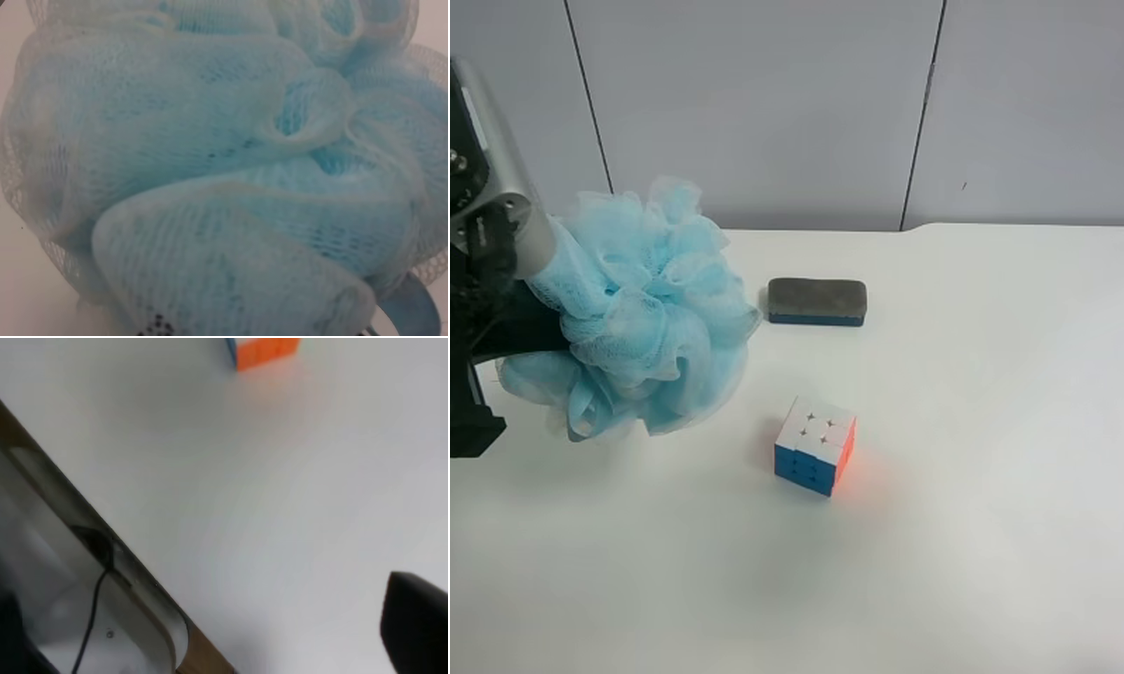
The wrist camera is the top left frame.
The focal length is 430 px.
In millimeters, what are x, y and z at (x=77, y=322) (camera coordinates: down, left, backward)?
(127, 123, -358)

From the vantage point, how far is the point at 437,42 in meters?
0.381

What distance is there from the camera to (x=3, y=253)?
39.0 centimetres

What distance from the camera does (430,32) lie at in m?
0.384

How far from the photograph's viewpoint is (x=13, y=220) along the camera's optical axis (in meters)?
0.399

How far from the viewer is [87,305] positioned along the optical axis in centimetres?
36.1

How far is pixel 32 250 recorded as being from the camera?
386mm

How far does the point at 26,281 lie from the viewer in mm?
378

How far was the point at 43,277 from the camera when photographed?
0.376 meters

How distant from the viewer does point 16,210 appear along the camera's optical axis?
0.374m
